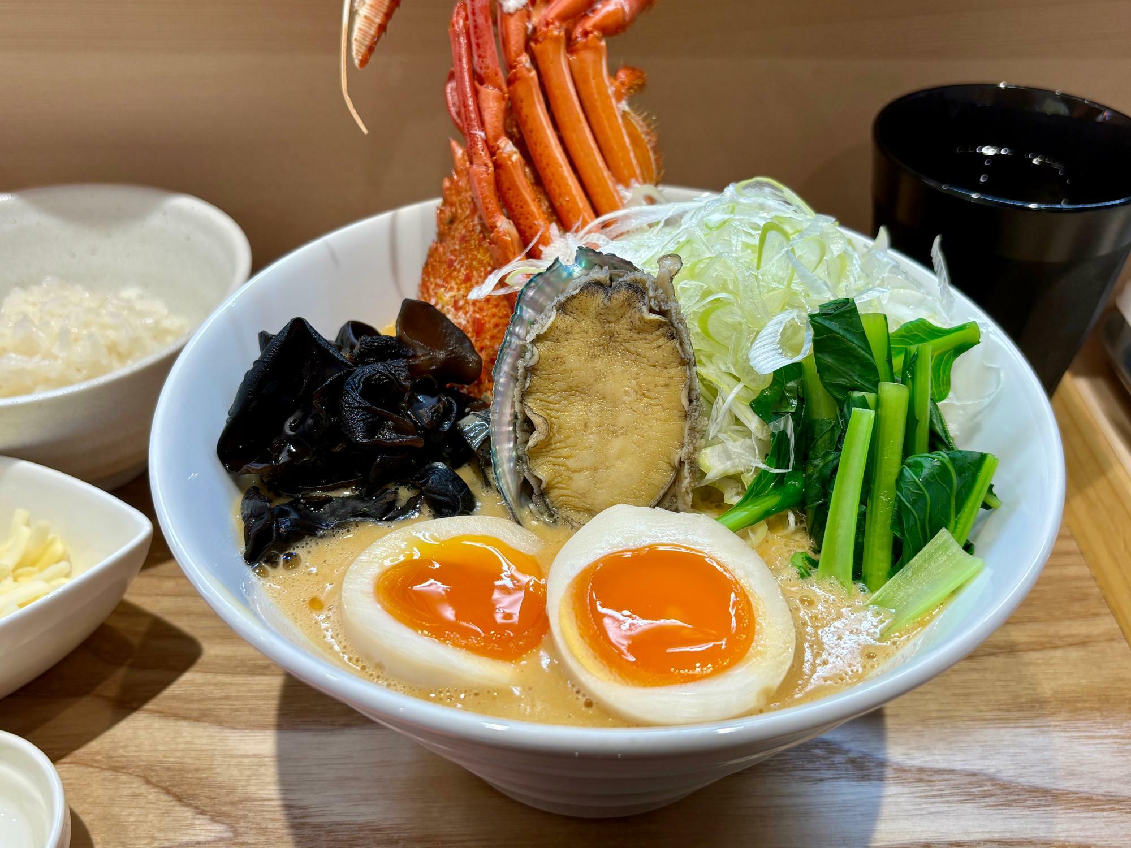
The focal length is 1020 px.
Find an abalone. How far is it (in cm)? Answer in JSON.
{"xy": [596, 391], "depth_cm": 24.5}
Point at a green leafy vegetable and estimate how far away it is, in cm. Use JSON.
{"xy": [883, 484], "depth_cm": 22.8}
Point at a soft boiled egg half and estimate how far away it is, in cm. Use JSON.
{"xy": [668, 616], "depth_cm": 20.6}
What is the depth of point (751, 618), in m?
0.207
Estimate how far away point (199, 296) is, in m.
0.334
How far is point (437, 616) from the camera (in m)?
0.213
